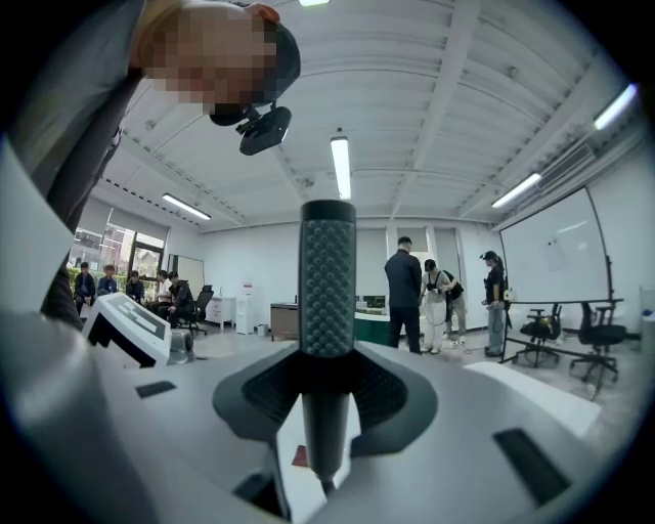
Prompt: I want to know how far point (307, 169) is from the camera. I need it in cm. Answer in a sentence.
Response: The estimated depth of point (307, 169) from the camera is 220.0 centimeters.

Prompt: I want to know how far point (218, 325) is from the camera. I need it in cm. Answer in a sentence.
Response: The estimated depth of point (218, 325) from the camera is 312.1 centimeters.

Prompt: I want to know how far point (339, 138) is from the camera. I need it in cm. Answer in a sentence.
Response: The estimated depth of point (339, 138) from the camera is 136.2 centimeters.

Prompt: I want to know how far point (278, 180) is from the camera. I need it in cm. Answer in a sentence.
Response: The estimated depth of point (278, 180) from the camera is 241.5 centimeters.

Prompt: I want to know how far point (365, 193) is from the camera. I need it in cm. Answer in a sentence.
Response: The estimated depth of point (365, 193) from the camera is 282.7 centimeters.

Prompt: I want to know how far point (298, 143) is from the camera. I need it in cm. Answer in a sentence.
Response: The estimated depth of point (298, 143) from the camera is 171.3 centimeters.

